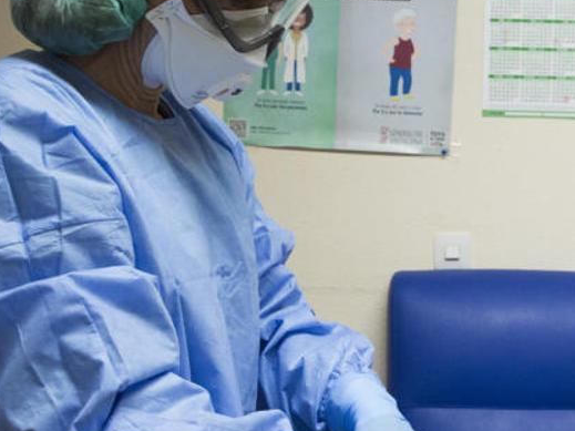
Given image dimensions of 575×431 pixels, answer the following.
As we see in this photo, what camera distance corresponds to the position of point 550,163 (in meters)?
1.73

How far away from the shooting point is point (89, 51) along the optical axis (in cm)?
93

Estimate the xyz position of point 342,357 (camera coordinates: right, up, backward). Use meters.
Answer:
(0.08, -0.19, -1.15)

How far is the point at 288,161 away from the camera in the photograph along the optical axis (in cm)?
182

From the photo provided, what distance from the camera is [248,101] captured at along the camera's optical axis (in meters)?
1.81

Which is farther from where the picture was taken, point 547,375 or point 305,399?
point 547,375

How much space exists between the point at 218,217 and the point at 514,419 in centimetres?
91

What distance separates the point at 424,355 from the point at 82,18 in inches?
40.8

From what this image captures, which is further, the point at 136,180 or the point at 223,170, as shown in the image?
the point at 223,170

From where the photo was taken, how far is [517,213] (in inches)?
69.3

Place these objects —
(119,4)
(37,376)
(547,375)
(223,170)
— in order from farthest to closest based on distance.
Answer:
1. (547,375)
2. (223,170)
3. (119,4)
4. (37,376)

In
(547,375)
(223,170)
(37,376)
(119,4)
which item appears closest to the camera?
(37,376)

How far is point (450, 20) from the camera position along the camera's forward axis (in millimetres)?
1722

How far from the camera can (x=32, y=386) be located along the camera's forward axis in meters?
0.73

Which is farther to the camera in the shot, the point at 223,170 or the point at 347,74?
the point at 347,74

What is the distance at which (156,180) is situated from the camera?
937 mm

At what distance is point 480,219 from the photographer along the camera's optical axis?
5.82 ft

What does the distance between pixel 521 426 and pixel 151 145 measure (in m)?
1.03

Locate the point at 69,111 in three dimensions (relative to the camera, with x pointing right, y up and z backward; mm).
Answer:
(-201, 99, -842)

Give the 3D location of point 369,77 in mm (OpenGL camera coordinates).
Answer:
(172, 291, -1766)

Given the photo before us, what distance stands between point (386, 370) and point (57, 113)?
1195 mm

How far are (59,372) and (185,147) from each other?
36 cm

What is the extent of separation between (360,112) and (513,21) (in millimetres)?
374
